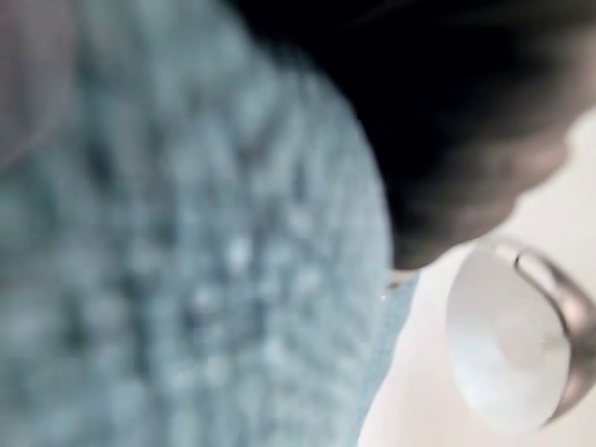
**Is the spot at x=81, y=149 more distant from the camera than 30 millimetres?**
Yes

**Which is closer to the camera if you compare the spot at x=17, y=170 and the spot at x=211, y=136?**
The spot at x=17, y=170

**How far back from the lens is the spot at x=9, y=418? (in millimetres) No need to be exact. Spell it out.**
Sixty-three millimetres

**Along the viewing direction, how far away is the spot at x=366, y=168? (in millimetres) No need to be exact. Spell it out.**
Sixty-one millimetres

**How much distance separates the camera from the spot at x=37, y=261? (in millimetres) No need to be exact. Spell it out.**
Seventy millimetres

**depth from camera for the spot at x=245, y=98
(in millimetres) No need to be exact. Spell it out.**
Sixty-one millimetres

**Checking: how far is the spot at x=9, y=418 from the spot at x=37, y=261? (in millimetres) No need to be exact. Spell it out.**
Thirty-five millimetres

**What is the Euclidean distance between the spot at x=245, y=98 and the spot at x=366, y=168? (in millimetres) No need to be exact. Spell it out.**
Twenty-nine millimetres

